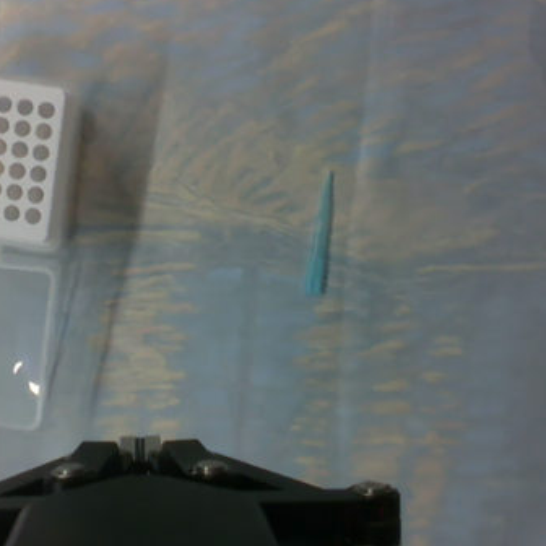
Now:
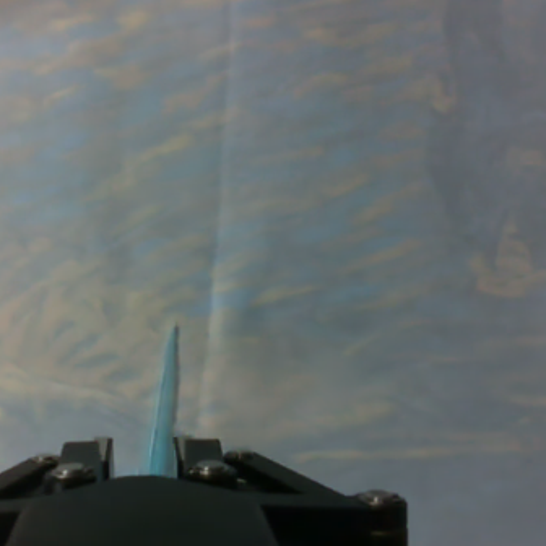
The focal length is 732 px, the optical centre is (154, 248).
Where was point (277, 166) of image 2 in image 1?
[413, 46]
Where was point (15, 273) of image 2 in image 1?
[209, 130]
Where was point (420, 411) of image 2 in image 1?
[516, 236]
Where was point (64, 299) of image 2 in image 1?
[246, 150]
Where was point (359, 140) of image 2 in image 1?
[479, 25]
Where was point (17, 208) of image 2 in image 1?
[210, 80]
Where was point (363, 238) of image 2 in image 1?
[478, 102]
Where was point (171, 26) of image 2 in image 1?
out of view
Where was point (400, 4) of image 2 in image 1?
out of view
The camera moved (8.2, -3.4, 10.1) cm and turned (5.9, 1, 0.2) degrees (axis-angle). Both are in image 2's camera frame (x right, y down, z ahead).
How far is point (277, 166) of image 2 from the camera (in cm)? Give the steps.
In image 1: (413, 46)
Lens distortion: small
Corrected for the turn = (413, 46) rotated by (-5.9, -1, -0.2) degrees = (393, 125)
Disparity in x = 393 - 277 = 116 px
Pixels from centre = 393 - 154 = 239 px
Depth = (focal length * move right - pixels from centre * move ahead) / disparity = (732 * 8.2 - 239 * 10.1) / 116 = (6002.4 - 2413.9) / 116 = 3588.5 / 116 = 30.9 cm
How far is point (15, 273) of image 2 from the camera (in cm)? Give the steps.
In image 1: (209, 130)
Lens distortion: small
Corrected for the turn = (209, 130) rotated by (-5.9, -1, -0.2) degrees = (195, 206)
Disparity in x = 195 - 15 = 180 px
Pixels from centre = 195 - 154 = 41 px
Depth = (focal length * move right - pixels from centre * move ahead) / disparity = (732 * 8.2 - 41 * 10.1) / 180 = (6002.4 - 414.1) / 180 = 5588.3 / 180 = 31.0 cm
